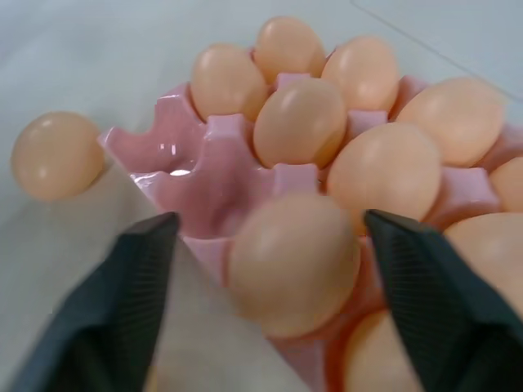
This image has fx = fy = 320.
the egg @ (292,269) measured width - 40 millimetres
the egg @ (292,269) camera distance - 87 millimetres
